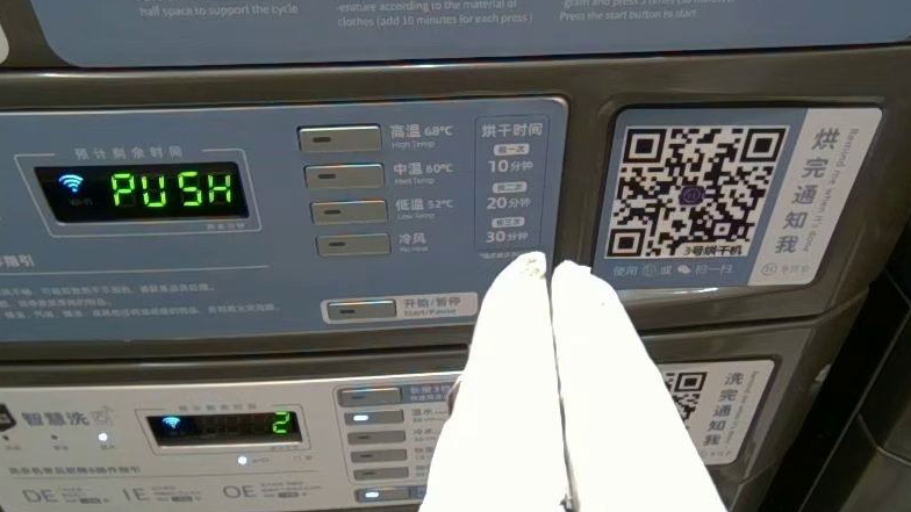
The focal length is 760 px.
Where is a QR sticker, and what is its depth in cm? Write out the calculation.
Location: (696, 172)
Edges: (614, 192), (768, 192)
Apparent size = 768 − 614 = 154 px
Physical size ≈ 6.3 cm
Distance from the camera = focal length × physical size ÷ apparent size = 760 × 6.3 ÷ 154 = 31.1 cm
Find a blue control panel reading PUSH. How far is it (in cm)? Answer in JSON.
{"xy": [242, 221], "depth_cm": 27.8}
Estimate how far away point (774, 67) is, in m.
0.260
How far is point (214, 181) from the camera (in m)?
0.266
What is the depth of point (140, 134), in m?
0.252
